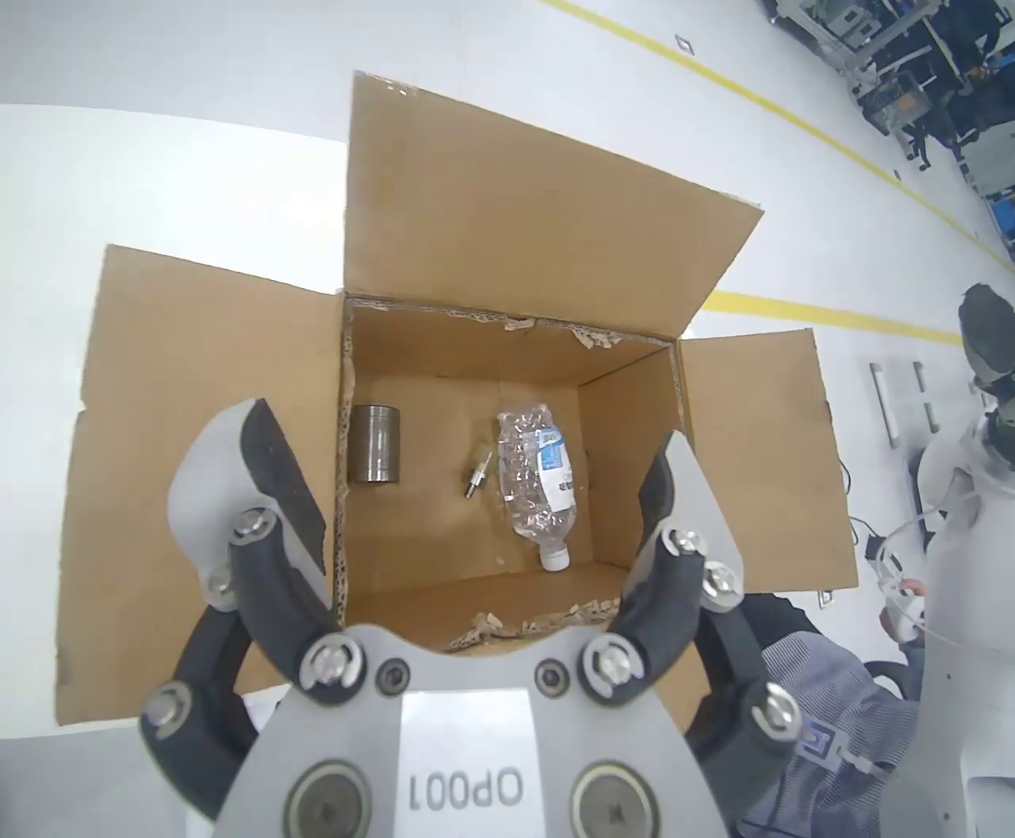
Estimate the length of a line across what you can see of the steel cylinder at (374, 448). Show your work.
Physical size ≈ 7.4 cm
Endpoints: (374, 405), (374, 484)
Size in pixels = 484 − 405 = 79 px
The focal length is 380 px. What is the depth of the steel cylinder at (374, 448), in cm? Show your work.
Distance = focal length × physical size / size in pixels = 380 × 7.4 / 79 = 35.6 cm
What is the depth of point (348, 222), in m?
0.221
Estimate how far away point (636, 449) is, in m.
0.400
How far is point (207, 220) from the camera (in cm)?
37.8
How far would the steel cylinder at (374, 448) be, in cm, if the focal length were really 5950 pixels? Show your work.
Distance = focal length × physical size / size in pixels = 5950 × 7.4 / 79 = 557.3 cm
